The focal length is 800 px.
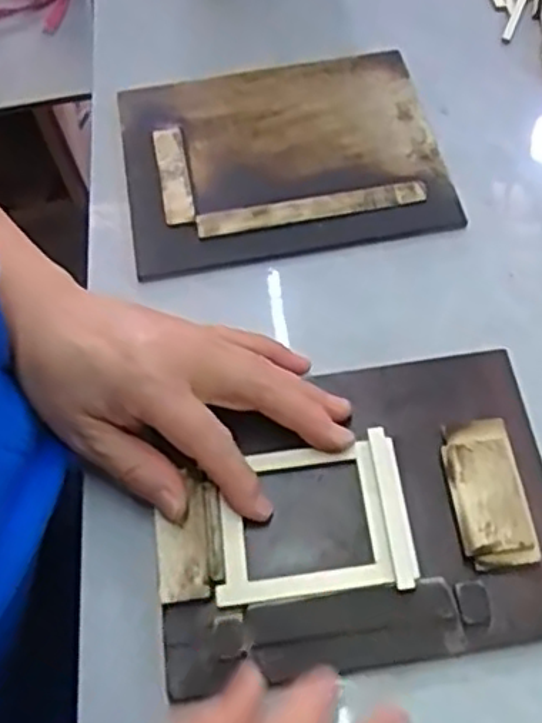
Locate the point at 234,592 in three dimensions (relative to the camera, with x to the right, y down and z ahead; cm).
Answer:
(-1.6, 10.4, 36.2)

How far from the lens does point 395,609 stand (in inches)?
13.98

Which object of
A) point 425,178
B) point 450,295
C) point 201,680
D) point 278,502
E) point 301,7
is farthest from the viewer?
point 301,7

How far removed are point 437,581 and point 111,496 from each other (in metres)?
0.166

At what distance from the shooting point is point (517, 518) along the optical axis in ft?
1.202

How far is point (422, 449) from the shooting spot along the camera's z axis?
1.285ft

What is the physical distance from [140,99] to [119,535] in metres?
0.289

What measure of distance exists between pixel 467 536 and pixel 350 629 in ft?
0.221

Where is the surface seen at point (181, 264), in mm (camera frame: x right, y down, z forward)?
(-52, -56, 471)

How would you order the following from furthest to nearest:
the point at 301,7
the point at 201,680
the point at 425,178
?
the point at 301,7 → the point at 425,178 → the point at 201,680

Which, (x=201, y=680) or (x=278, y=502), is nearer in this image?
(x=201, y=680)

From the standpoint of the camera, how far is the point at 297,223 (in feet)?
1.574

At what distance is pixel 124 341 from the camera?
1.238ft

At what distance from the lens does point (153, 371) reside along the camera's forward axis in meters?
0.366

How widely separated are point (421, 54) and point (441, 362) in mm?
294

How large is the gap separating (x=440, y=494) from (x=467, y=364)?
0.079 metres

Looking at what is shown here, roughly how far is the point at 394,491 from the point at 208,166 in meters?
0.246

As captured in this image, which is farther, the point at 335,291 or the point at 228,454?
the point at 335,291

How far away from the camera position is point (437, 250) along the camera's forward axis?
1.527ft

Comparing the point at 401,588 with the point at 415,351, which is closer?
the point at 401,588

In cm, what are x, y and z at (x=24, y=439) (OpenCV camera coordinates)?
(-11.0, 3.5, 36.7)

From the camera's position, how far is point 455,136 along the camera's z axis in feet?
1.722

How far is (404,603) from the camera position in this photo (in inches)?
13.99
